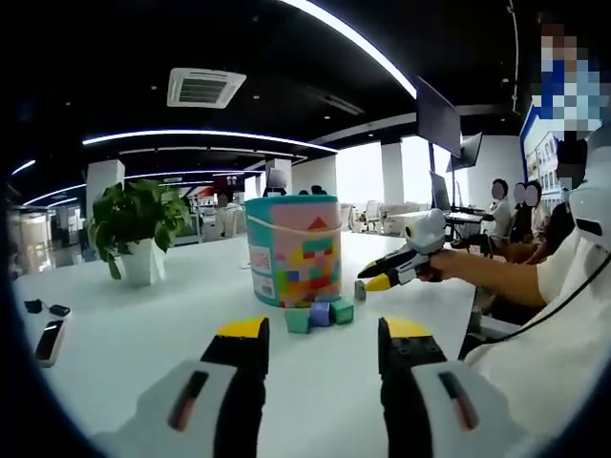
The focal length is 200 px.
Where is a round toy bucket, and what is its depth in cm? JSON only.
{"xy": [293, 229], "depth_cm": 33.0}
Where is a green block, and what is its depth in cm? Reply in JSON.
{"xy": [298, 317], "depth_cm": 27.4}
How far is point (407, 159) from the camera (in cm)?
454.2
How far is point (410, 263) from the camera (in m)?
0.353
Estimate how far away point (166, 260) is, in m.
0.666
